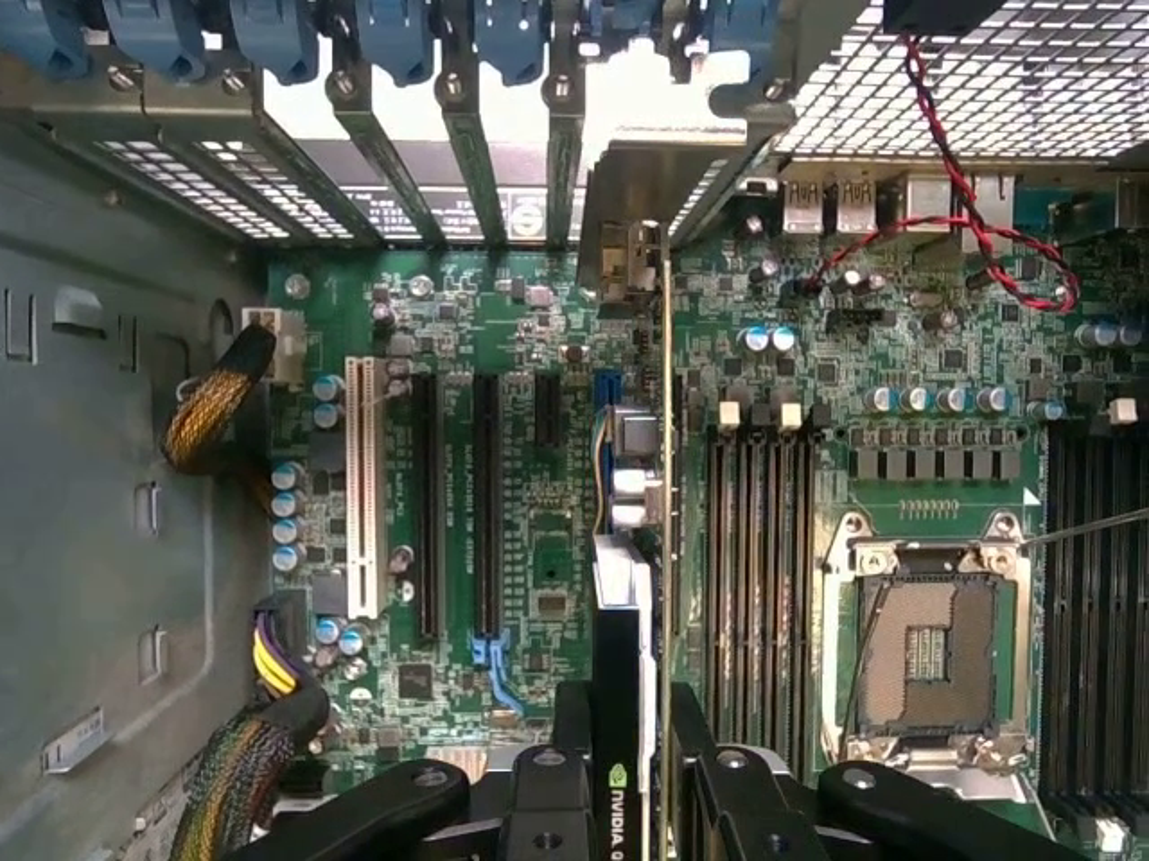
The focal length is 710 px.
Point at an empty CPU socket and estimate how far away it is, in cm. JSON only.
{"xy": [923, 655], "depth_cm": 25.3}
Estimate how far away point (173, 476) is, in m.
0.20
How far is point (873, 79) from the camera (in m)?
0.16
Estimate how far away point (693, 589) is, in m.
0.25
